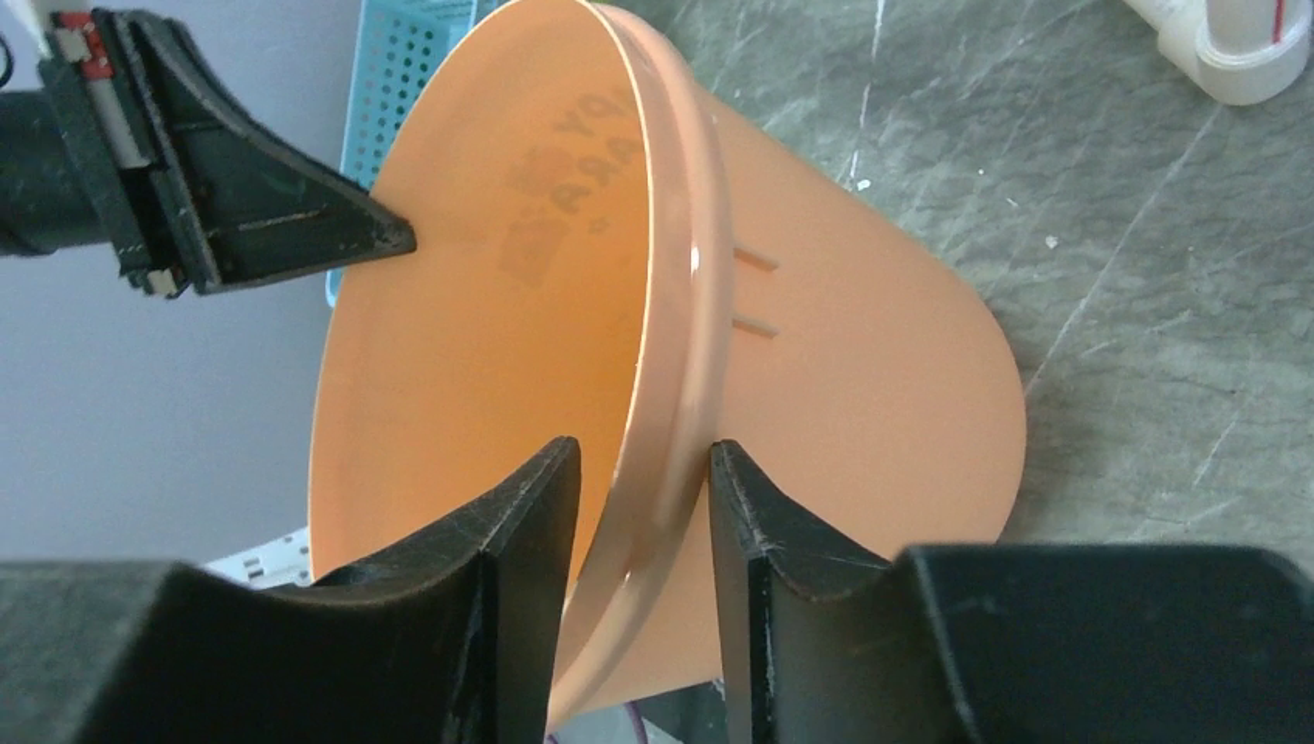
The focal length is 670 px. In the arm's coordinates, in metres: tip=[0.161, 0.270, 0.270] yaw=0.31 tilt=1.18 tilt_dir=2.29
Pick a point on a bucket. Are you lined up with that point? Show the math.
Bucket: at (654, 298)
Where the gripper would land if lowered straight down: (643, 453)
Error right in the picture ≈ 0.010 m
Error up in the picture ≈ 0.032 m
Picture right, in the arm's axes = (cos(yaw), sin(yaw)) = (cos(0.31), sin(0.31)) = (0.952, 0.305)
Picture up, in the arm's axes = (-sin(yaw), cos(yaw)) = (-0.305, 0.952)
Move = error right × picture right + error up × picture up = 0.010 × (0.952, 0.305) + 0.032 × (-0.305, 0.952) = (0.000, 0.034) m
New position = tip + move = (0.161, 0.270) + (0.000, 0.034) = (0.161, 0.304) m
Length of the move = √(0.000² + 0.034²) = 0.034 m
Lined up (within 0.02 m)? 0.034 ≥ 0.02, so no
